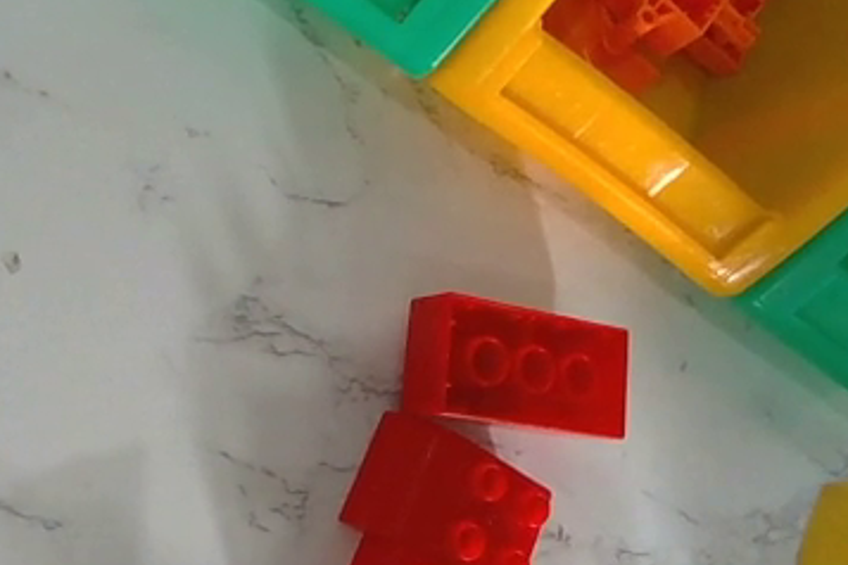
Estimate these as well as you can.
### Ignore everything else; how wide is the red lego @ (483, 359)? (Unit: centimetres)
The width across the red lego @ (483, 359) works out to 3 cm.

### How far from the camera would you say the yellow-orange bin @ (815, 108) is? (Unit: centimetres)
The estimated depth of the yellow-orange bin @ (815, 108) from the camera is 28 cm.

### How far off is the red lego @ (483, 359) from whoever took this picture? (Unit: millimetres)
The red lego @ (483, 359) appears at a camera distance of 246 mm.

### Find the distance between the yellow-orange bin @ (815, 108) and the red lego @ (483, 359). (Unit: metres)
The distance from the yellow-orange bin @ (815, 108) to the red lego @ (483, 359) is 0.13 m.

